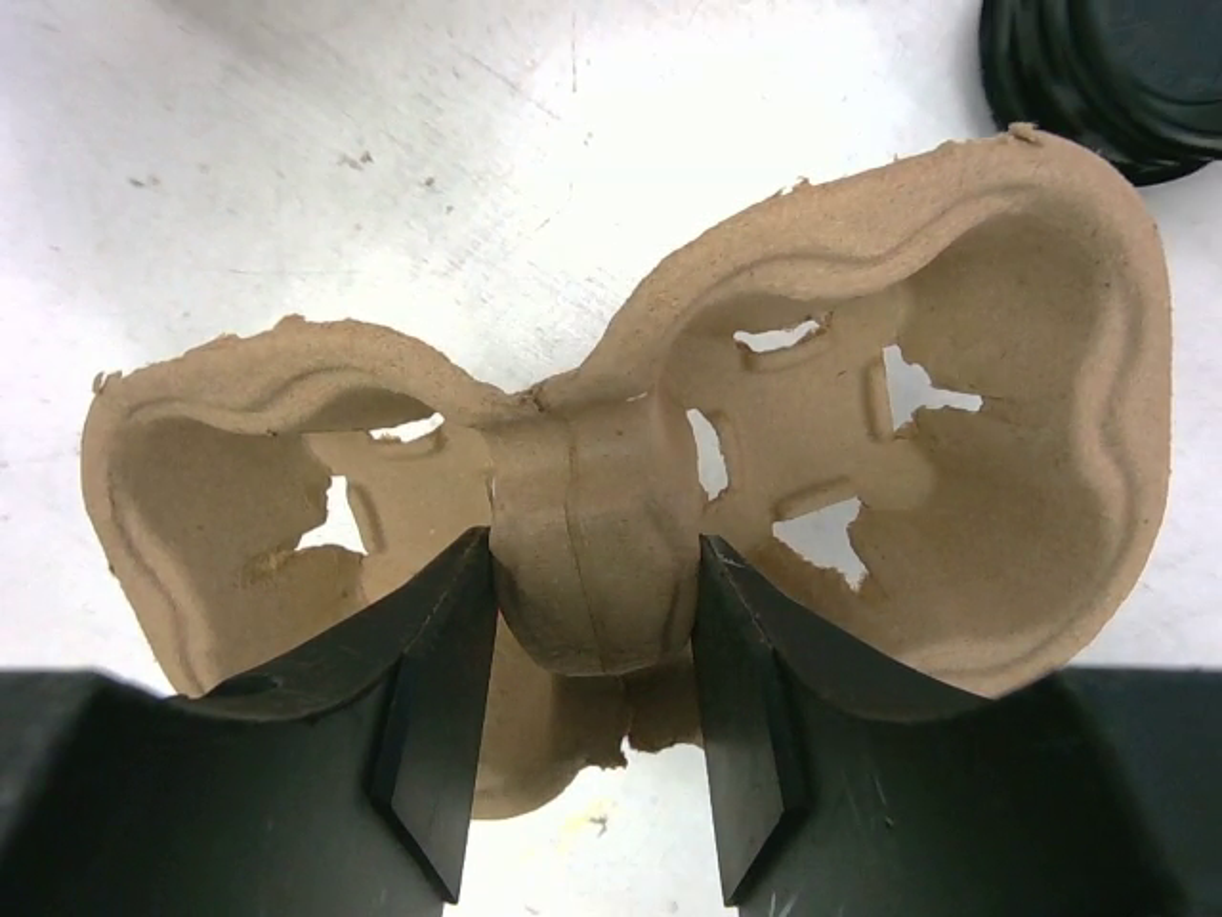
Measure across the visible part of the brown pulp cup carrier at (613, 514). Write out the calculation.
Real size ≈ 18.8 cm
Endpoints: (149, 638), (1170, 366)
Size in pixels = sqrt((1170 - 149)^2 + (638 - 366)^2) = 1057 px
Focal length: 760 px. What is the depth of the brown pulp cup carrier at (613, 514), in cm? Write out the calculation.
Depth = focal length * real size / size in pixels = 760 * 18.8 / 1057 = 13.5 cm
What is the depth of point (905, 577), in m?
0.153
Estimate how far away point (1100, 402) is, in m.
0.128
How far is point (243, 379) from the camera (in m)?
0.125
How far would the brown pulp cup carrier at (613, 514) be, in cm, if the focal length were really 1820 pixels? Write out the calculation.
Depth = focal length * real size / size in pixels = 1820 * 18.8 / 1057 = 32.4 cm
